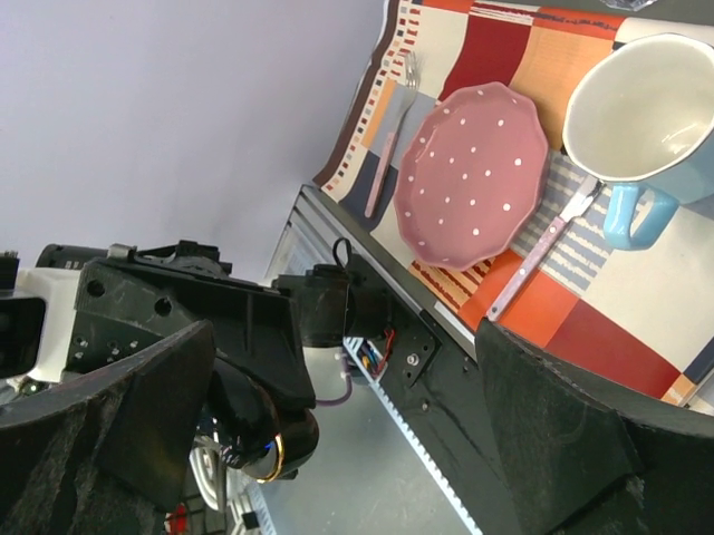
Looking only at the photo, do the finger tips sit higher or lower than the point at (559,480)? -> higher
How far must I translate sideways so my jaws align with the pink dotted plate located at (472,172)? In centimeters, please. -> right by 13
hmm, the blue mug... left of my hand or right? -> right
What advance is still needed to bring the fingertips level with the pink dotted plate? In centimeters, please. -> 30
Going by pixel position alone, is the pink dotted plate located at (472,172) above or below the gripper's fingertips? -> above
